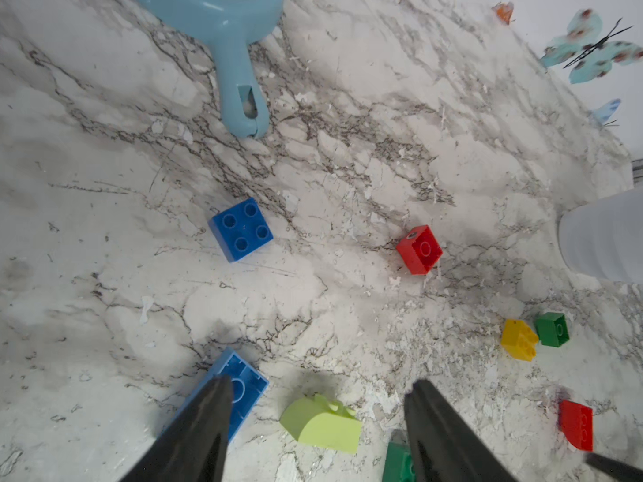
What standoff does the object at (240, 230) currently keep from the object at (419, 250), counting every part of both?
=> 0.129 m
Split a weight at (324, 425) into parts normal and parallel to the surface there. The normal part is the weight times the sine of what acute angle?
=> 88°
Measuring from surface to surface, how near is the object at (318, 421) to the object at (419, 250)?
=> 0.124 m
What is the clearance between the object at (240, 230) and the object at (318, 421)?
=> 0.101 m
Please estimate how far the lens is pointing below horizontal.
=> 60°
